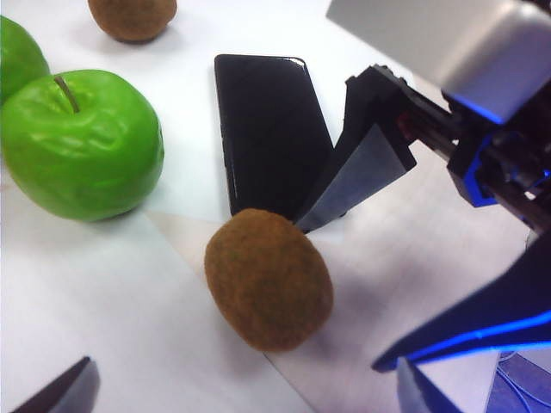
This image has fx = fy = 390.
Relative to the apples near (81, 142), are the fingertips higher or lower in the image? lower
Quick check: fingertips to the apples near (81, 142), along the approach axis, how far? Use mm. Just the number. 108
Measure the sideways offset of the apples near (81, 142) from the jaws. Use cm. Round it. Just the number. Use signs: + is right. -8
